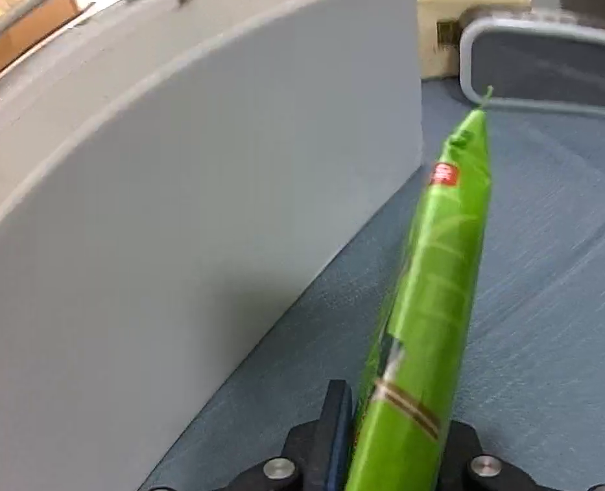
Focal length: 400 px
Along the viewing direction, how far away is the spot at pixel (154,475)? I need it in inches.
Answer: 5.7 in
In terms of distance from the camera, by what margin does the speaker near (551,65) exceed the green snack bag near (428,295)? I need it in inches.
Answer: 5.7 in
What's the camera depth reading for the spot at pixel (91,305)? I need it in inches.
Answer: 3.9 in
I want to know how far the spot at pixel (256,302) is from the speaker near (551,65). I need it in inches.
Answer: 9.5 in
The spot at pixel (255,302) and the spot at pixel (91,305): distance? I need it in inches.
Answer: 2.8 in
Find the distance between the spot at pixel (589,34) and the camera. I need it in inches.
Answer: 7.3 in
Say which is more distant from the camera: the spot at pixel (52,407) or the spot at pixel (255,302).
Answer: The spot at pixel (255,302)
